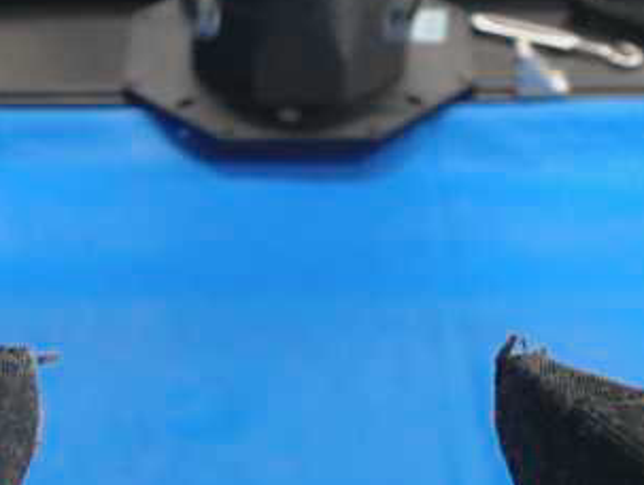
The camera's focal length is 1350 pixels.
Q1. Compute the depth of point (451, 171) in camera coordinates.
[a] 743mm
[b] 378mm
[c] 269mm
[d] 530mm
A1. [a]

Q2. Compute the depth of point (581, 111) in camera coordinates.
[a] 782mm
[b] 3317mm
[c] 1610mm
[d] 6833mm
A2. [a]

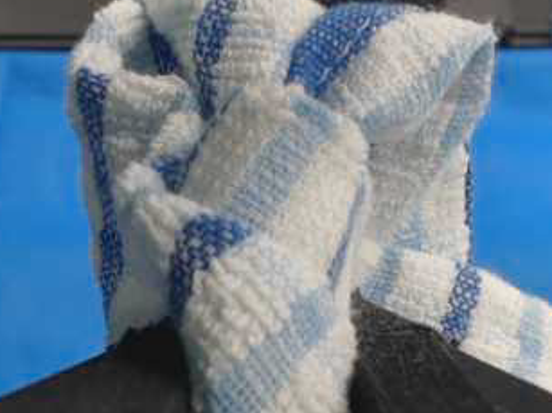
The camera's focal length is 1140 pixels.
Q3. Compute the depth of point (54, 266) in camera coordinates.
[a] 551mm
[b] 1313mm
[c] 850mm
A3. [a]

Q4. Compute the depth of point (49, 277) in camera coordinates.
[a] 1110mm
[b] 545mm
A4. [b]

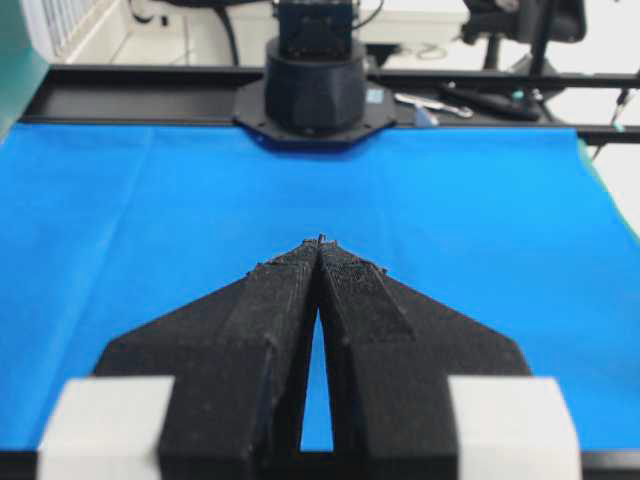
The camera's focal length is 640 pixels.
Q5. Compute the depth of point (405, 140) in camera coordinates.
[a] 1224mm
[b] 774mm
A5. [b]

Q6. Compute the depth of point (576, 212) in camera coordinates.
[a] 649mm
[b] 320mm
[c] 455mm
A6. [a]

